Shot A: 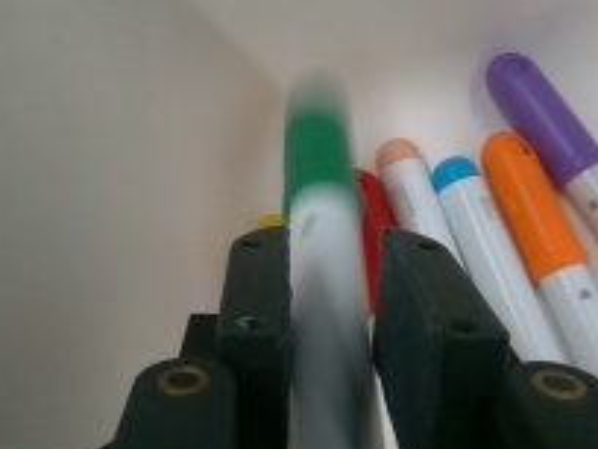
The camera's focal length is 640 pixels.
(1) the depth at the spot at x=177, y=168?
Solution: 0.155 m
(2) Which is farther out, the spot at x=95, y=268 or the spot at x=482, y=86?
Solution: the spot at x=482, y=86
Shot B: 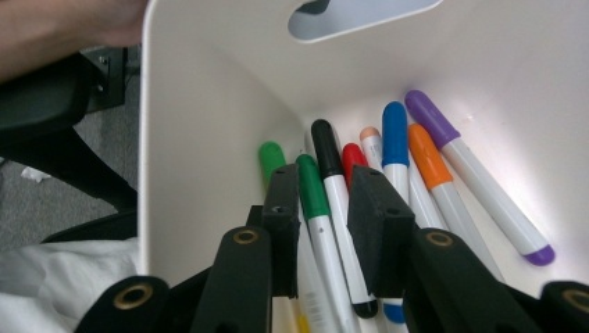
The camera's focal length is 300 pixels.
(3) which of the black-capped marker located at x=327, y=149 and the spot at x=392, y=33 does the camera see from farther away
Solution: the black-capped marker located at x=327, y=149
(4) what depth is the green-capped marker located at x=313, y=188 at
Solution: 0.201 m
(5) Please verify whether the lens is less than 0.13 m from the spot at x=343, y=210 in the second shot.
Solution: no
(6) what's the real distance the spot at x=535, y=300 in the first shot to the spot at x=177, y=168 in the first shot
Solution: 0.107 m
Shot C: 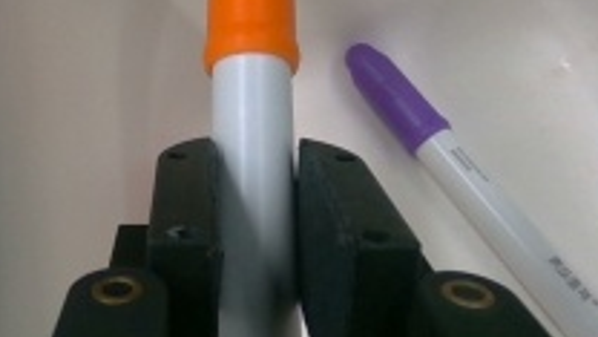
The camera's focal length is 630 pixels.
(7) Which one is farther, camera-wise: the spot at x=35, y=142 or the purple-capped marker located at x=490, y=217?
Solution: the purple-capped marker located at x=490, y=217
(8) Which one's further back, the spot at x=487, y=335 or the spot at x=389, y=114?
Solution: the spot at x=389, y=114
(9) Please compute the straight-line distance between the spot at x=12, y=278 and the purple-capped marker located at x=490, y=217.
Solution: 0.163 m
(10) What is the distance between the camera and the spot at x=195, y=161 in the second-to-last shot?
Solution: 0.110 m
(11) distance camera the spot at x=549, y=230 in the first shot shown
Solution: 0.186 m
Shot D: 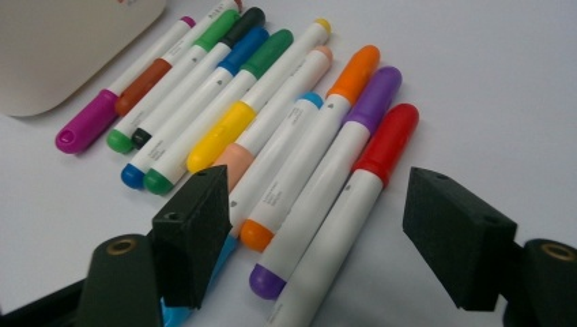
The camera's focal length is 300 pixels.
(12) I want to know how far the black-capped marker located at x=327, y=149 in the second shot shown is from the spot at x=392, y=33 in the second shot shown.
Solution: 0.080 m
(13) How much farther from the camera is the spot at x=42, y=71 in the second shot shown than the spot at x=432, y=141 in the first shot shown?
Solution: 0.056 m
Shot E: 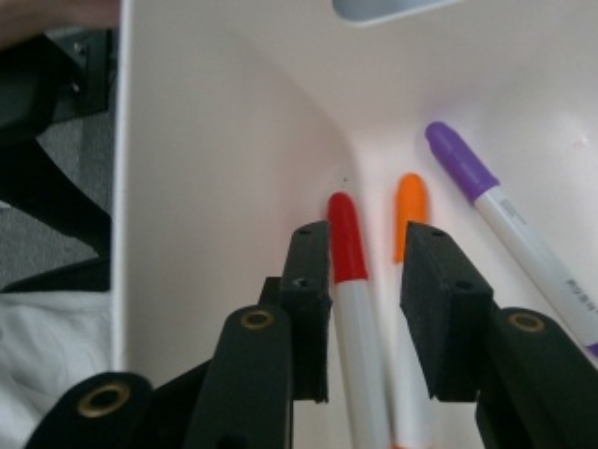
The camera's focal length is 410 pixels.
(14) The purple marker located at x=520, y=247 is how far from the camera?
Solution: 0.180 m
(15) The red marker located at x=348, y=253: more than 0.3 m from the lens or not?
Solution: no
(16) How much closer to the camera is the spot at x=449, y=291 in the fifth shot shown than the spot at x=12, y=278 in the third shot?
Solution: 0.026 m
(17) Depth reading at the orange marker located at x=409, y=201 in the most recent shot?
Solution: 0.201 m
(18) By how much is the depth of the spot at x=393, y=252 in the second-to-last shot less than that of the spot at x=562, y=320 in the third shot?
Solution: 0.087 m
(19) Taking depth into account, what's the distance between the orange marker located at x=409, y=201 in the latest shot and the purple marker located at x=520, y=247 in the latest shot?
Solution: 0.055 m
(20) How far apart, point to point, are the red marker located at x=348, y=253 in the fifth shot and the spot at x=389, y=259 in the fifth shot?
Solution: 0.024 m
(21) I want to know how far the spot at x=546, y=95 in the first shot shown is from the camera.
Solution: 0.197 m
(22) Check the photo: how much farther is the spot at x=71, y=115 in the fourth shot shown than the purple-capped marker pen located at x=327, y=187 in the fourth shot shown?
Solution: 0.079 m
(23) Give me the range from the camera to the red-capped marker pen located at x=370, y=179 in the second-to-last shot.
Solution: 0.134 m
